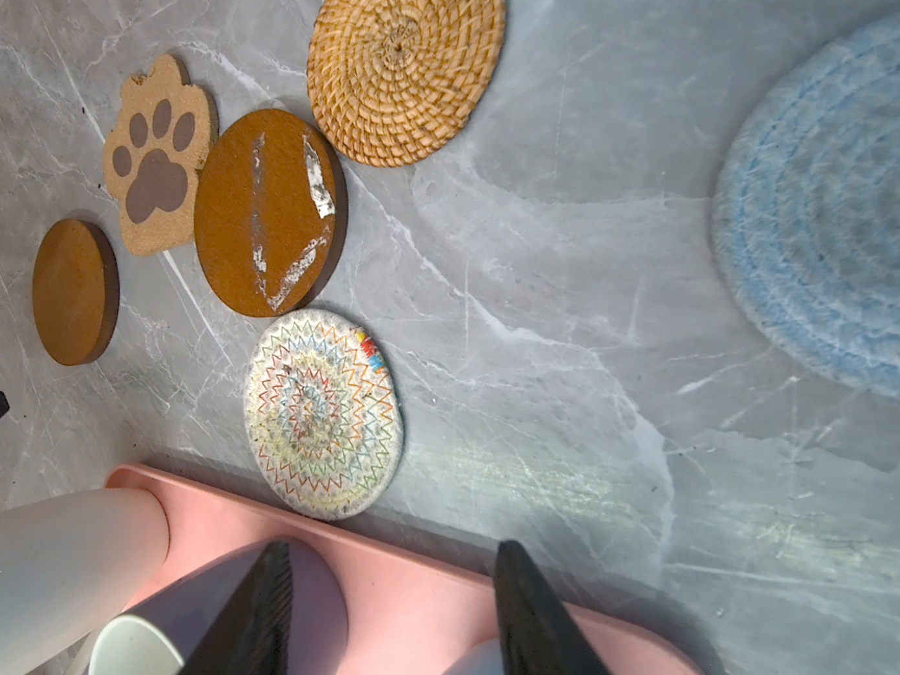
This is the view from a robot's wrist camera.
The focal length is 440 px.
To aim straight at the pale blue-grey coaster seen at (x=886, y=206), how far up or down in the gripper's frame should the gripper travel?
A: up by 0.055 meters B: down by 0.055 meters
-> A
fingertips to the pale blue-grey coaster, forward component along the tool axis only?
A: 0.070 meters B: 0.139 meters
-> A
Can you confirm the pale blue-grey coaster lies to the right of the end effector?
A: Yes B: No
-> A
